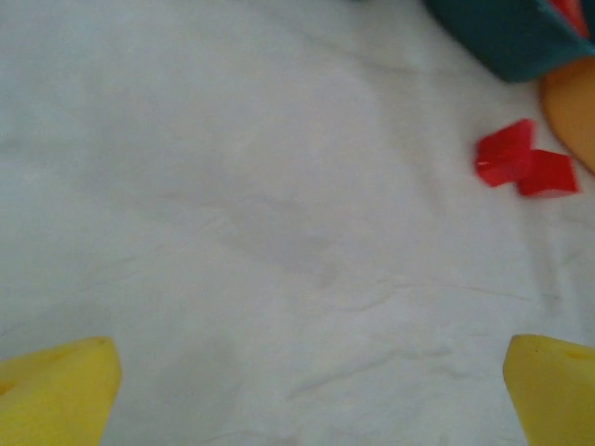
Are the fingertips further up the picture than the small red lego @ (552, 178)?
No
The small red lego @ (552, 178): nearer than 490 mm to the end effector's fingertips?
Yes
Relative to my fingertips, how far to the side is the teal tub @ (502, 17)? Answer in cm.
Right 13.9 cm
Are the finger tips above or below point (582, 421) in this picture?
Above
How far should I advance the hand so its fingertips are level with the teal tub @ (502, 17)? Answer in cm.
23.7 cm
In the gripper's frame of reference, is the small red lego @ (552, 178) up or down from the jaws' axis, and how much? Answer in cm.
Down 3.0 cm
